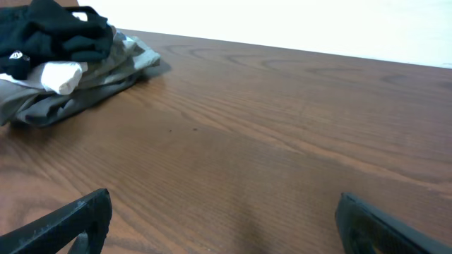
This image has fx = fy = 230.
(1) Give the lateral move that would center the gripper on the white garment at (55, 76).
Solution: 10.5 inches left
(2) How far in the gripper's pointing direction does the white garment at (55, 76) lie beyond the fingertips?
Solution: Roughly 11.1 inches
